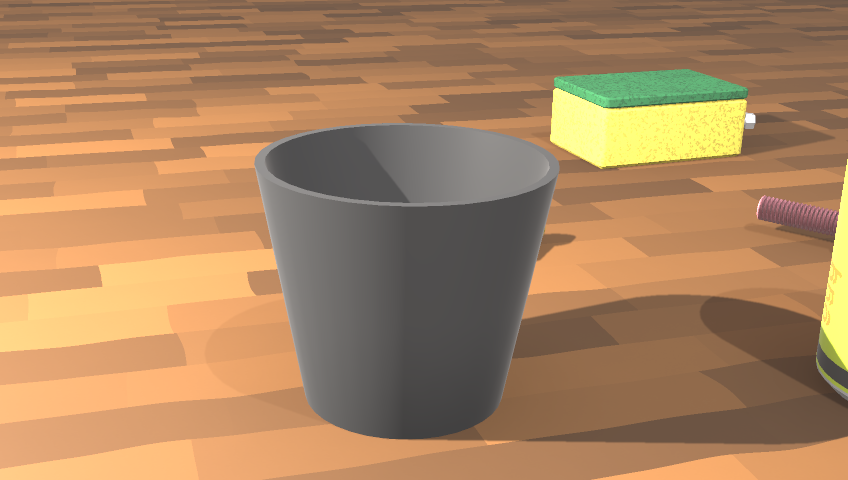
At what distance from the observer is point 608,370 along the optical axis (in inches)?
14.34

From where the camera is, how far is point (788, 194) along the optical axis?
22.03 inches

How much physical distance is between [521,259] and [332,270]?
0.054 metres

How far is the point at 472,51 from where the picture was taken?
94.2 cm

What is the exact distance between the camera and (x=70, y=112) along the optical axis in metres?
0.698

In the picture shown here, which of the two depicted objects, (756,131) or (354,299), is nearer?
(354,299)

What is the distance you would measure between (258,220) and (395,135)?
0.520ft

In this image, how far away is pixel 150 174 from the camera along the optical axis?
0.570 meters

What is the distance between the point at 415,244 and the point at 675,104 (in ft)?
1.165

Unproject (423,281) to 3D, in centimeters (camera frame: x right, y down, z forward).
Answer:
(0.0, 1.1, 29.1)

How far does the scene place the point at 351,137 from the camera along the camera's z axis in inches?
14.10

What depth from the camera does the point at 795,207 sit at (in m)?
0.488

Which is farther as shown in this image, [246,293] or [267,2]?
[267,2]

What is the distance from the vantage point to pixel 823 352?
1.160ft

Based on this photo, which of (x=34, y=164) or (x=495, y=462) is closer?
(x=495, y=462)

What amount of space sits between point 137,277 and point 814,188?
0.354m

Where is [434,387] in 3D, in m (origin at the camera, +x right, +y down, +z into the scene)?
(0.003, 0.043, 0.311)
